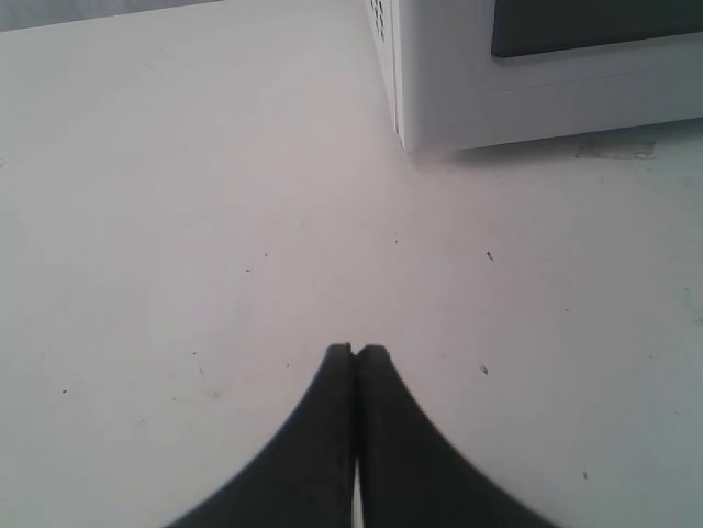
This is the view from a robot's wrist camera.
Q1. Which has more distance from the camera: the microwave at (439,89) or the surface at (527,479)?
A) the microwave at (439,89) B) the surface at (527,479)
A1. A)

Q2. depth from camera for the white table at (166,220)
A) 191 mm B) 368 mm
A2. B)

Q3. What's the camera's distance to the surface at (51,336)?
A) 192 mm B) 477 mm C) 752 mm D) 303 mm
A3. D)

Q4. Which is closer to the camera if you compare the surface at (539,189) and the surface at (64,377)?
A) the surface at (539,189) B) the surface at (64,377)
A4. B)

